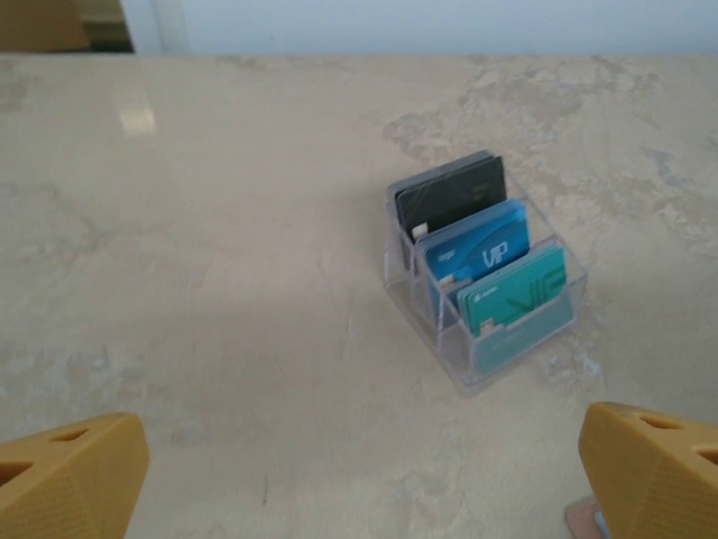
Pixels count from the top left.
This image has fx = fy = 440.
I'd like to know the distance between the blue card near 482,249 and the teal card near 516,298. approx. 3.7 cm
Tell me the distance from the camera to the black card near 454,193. approx. 28.8 cm
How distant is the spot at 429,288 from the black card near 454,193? approx. 6.8 cm
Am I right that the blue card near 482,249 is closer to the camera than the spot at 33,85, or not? yep
